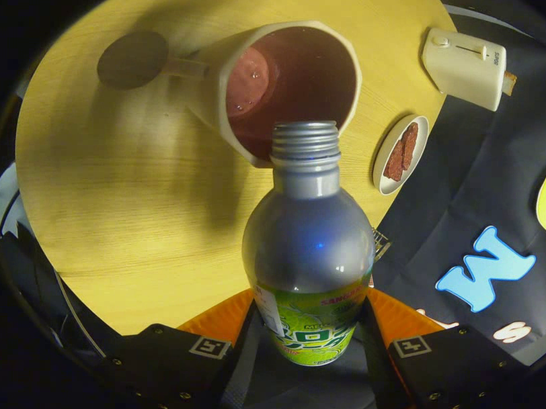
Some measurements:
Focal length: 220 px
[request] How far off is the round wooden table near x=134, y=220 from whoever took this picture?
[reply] 183 millimetres
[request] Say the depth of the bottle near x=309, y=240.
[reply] 79 millimetres
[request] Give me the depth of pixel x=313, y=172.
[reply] 79 millimetres
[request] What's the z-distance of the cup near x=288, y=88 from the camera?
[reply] 143 millimetres
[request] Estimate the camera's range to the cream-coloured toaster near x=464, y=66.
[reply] 181 millimetres
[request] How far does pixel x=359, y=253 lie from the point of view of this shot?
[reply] 82 millimetres
